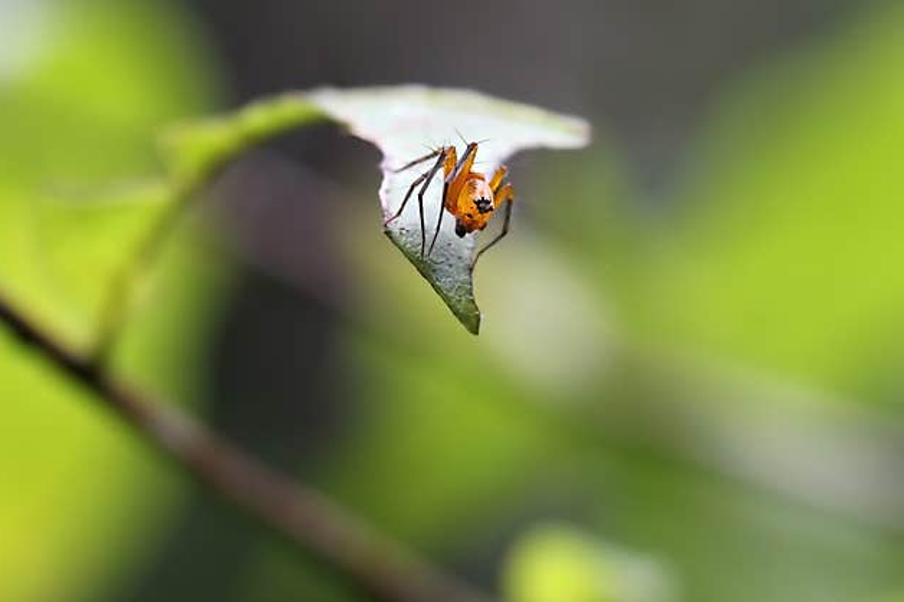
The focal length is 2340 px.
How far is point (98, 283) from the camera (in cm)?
26.4
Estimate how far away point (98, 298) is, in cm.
26.5
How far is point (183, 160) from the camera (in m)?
0.24
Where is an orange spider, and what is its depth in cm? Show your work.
Location: (460, 194)
Opposite edges: (395, 171), (512, 207)
Apparent size = √((512 - 395)² + (207 - 171)²) = 122 px
Actual size ≈ 1.0 cm
Distance = focal length × actual size / apparent size = 2340 × 1.0 / 122 = 19.2 cm
